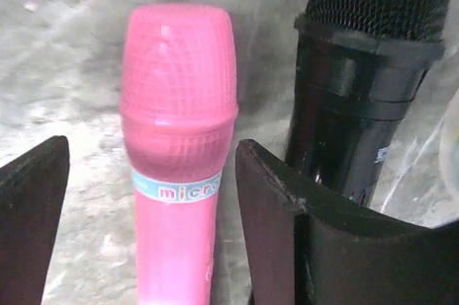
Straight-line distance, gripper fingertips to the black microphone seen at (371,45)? Roughly 7.8 centimeters
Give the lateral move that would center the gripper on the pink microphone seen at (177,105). Right 0.9 centimeters
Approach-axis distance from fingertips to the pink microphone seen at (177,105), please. Roughly 0.7 centimeters
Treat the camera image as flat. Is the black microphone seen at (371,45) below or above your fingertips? Above
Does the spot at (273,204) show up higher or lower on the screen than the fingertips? Lower
